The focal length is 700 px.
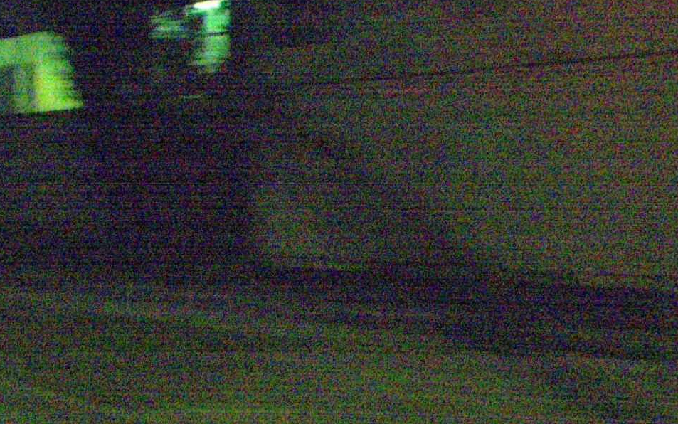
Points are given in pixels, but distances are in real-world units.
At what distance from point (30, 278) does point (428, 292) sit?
5.91m

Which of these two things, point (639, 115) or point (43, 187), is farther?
point (43, 187)

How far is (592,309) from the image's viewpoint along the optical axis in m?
8.91

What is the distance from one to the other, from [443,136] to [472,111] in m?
0.47

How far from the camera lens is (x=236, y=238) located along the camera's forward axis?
43.7 feet

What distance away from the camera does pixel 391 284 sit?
9927mm

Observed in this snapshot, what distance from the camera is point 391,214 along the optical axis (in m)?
8.69

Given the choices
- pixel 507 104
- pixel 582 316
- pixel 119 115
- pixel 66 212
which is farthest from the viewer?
pixel 66 212

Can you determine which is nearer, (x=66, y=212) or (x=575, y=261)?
(x=575, y=261)

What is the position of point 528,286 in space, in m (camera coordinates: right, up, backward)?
(2.26, -0.86, -9.27)

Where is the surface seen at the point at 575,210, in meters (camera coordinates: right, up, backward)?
(2.74, 0.04, -9.02)

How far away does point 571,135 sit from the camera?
9.00 meters

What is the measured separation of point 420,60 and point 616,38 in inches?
88.7

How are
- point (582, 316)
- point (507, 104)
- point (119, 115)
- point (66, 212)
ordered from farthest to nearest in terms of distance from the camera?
1. point (66, 212)
2. point (119, 115)
3. point (507, 104)
4. point (582, 316)

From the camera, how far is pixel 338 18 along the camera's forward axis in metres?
10.00

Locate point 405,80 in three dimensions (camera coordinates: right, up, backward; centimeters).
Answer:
(88, 172, -977)

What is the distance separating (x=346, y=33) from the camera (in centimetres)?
997

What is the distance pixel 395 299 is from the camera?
363 inches

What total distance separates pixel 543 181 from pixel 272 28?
4.31 metres

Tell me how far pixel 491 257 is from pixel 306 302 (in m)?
2.41

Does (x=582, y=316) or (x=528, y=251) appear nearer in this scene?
(x=582, y=316)

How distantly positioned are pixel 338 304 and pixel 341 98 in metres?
2.91

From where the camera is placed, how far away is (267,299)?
9.03m
